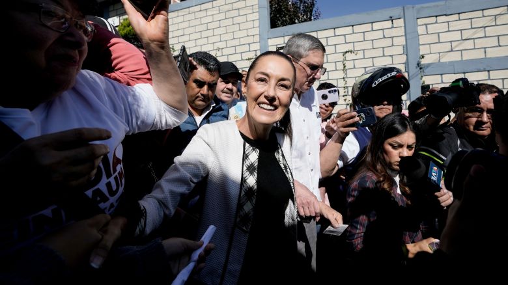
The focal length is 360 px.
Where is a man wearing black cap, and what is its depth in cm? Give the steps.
Pixel: (228, 82)
Edge pixels: (226, 103), (230, 62)
Apparent size = sqrt((230 - 226)**2 + (103 - 62)**2) = 41 px
Real size ~ 26.0 cm
Distance = focal length * real size / apparent size = 360 * 26.0 / 41 = 228.3 cm
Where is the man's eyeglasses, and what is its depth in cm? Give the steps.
Pixel: (312, 67)
Edge pixels: (292, 58), (325, 72)
Apparent size = sqrt((325 - 292)**2 + (72 - 58)**2) = 36 px
Real size ~ 15.7 cm
Distance = focal length * real size / apparent size = 360 * 15.7 / 36 = 157.0 cm
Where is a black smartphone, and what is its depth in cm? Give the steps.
Pixel: (183, 64)
Edge pixels: (182, 45), (185, 83)
Apparent size = sqrt((185 - 182)**2 + (83 - 45)**2) = 38 px
Real size ~ 13.9 cm
Distance = focal length * real size / apparent size = 360 * 13.9 / 38 = 131.7 cm
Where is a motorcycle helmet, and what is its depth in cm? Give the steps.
Pixel: (380, 88)
Edge pixels: (352, 94), (408, 82)
Apparent size = sqrt((408 - 352)**2 + (94 - 82)**2) = 57 px
Real size ~ 29.9 cm
Distance = focal length * real size / apparent size = 360 * 29.9 / 57 = 188.8 cm
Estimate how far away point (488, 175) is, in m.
0.74
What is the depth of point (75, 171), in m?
0.59
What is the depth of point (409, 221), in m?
1.43
